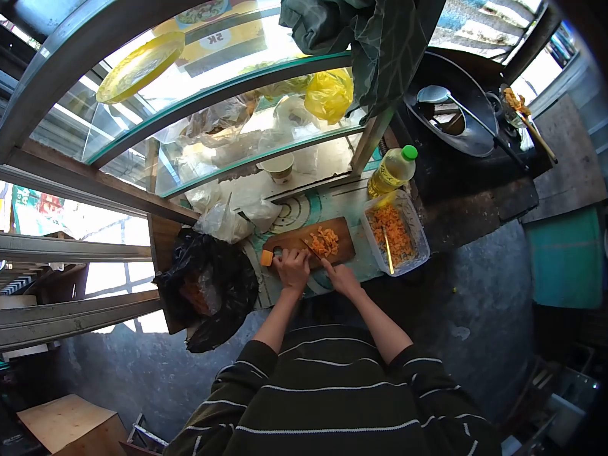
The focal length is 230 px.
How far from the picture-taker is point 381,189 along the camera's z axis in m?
0.567

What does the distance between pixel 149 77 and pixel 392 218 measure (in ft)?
2.069

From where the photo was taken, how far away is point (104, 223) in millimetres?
1496

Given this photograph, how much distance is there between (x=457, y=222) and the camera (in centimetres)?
61.3

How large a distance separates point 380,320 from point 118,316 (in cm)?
50.4

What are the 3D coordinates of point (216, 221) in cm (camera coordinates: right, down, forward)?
(-16.2, -1.3, 41.3)

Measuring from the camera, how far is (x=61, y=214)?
1206 mm

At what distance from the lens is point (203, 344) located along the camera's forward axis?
44.3cm

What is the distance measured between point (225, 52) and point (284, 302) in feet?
1.843

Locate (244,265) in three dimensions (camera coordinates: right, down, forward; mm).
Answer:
(-156, 100, 598)

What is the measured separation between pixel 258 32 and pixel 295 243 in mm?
527

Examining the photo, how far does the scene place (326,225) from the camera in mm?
614

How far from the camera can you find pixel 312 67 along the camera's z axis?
0.783 ft

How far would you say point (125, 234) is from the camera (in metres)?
1.415

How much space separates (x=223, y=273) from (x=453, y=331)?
159.3 centimetres

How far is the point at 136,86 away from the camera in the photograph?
0.721ft

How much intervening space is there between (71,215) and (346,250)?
2339 mm

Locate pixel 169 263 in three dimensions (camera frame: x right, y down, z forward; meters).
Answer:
(-0.323, 0.085, 0.495)
